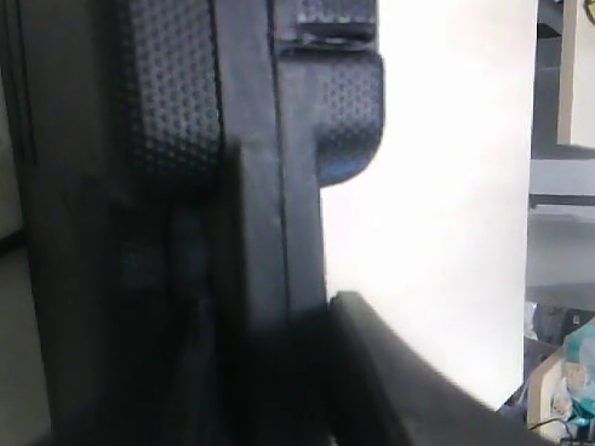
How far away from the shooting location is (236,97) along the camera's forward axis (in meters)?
0.105

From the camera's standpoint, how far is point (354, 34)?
0.117 meters

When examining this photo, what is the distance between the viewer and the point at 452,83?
707mm

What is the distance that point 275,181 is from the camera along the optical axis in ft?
0.354

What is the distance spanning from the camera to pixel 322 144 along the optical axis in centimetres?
11.4

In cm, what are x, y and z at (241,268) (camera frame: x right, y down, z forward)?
(-1.0, 0.8, 10.6)

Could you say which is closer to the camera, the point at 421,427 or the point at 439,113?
the point at 421,427

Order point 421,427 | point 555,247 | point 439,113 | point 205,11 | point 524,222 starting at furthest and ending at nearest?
point 555,247 → point 524,222 → point 439,113 → point 205,11 → point 421,427

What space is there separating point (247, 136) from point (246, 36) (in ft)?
0.058

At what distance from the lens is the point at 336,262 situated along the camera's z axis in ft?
1.714

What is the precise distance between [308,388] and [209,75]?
0.059 meters

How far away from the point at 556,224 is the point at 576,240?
0.103 meters

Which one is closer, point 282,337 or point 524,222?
point 282,337

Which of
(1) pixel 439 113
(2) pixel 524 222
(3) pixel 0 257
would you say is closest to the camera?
(3) pixel 0 257

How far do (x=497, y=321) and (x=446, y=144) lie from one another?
12.05 inches

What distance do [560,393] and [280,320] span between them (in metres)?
1.255

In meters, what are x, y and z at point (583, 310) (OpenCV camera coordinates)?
(1.174, 0.360, 2.548)

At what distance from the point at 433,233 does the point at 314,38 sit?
0.595 m

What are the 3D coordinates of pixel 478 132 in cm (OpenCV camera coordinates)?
(23.3, -11.7, 78.3)

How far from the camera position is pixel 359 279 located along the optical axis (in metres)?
0.556

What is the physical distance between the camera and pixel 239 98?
10.5 cm

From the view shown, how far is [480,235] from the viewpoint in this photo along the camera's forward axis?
2.638 ft
